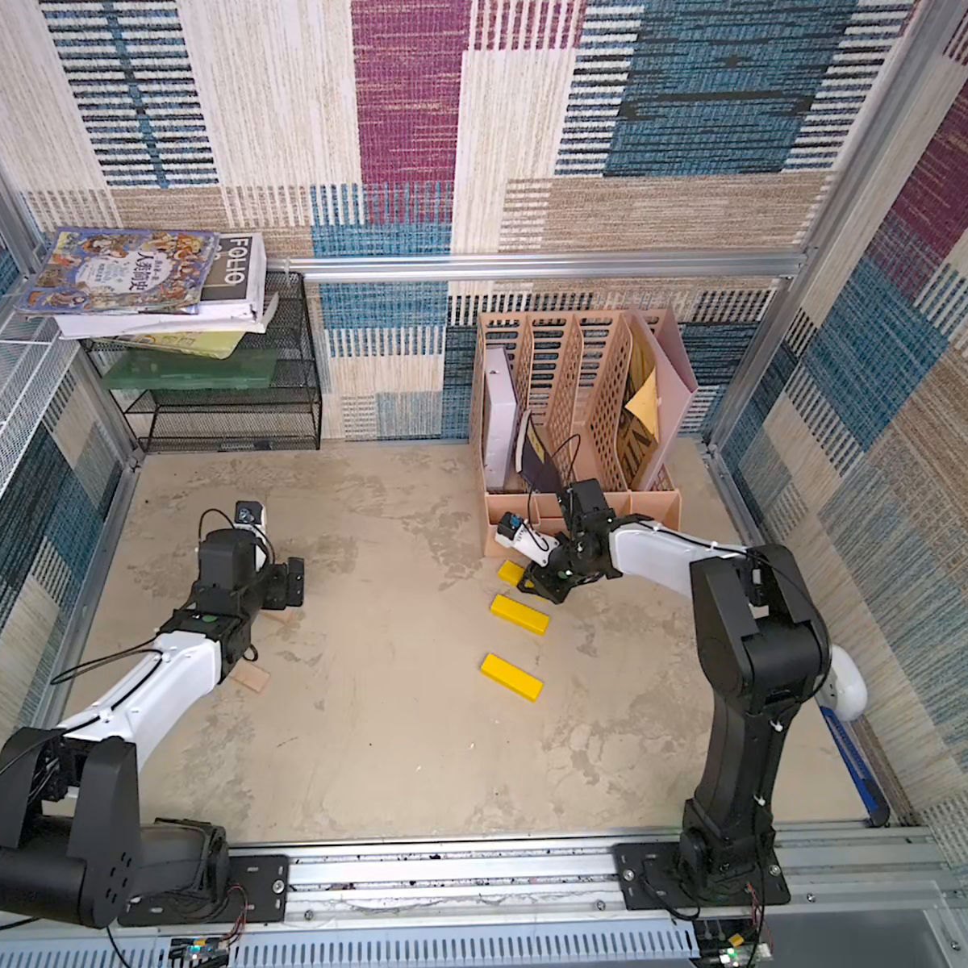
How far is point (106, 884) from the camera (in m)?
0.42
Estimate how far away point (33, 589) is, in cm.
94.5
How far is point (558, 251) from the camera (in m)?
0.96
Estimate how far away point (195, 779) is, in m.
0.83
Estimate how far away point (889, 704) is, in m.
0.85
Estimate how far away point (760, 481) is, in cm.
113.9
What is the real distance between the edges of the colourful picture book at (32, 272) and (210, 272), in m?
0.24
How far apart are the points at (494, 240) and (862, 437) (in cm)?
60.8
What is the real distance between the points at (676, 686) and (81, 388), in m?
1.11
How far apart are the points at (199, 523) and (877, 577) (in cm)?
91.8
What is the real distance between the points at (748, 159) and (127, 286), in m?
0.87
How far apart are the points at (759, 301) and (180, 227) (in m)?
0.95
